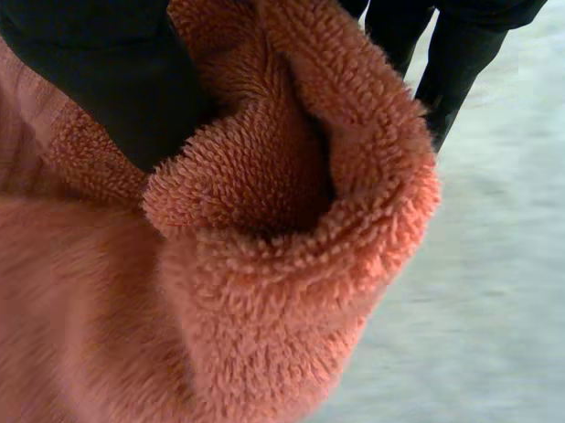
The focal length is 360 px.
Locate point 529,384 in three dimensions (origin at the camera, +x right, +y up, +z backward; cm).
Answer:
(31.0, -21.7, -44.9)

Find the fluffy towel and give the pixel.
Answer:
(266, 267)

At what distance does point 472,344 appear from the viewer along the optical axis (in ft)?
1.545

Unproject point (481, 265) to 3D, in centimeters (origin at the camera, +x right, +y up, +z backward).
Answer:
(27.4, -7.4, -49.5)

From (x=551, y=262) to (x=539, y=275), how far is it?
0.081 feet

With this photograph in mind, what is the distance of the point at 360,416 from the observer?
0.468 metres

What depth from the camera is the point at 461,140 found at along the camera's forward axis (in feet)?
1.795

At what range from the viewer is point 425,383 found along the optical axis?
46.7 centimetres

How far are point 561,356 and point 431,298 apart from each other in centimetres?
16.6

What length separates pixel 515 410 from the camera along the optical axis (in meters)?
0.444

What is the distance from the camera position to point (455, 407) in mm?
455

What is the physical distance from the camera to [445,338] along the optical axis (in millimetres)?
478

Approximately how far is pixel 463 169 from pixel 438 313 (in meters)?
0.215

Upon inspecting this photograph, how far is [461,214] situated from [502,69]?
25.3 centimetres

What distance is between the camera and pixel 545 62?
559 millimetres
